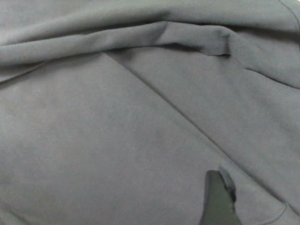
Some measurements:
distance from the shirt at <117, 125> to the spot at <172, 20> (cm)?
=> Roughly 13 cm in a straight line.
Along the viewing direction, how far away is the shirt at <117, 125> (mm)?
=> About 288 mm from the camera.
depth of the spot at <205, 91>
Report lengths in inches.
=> Looks like 11 in.
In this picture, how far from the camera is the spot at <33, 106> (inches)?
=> Depth: 12 in.
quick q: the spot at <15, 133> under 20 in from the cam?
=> Yes.
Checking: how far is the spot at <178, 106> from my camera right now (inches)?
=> Its depth is about 11 in.
